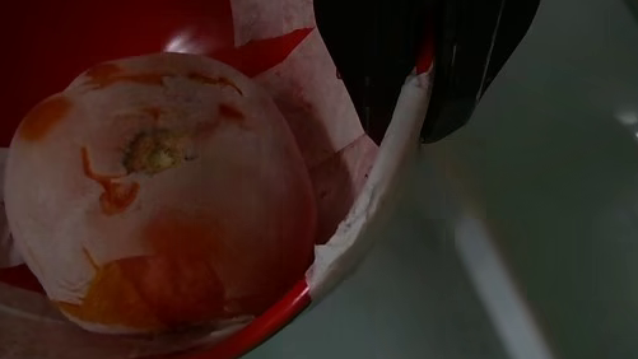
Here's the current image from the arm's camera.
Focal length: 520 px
**I'd like to know the width of the peeled fruit at x=162, y=204.
a) 0.063 m
b) 0.038 m**
a

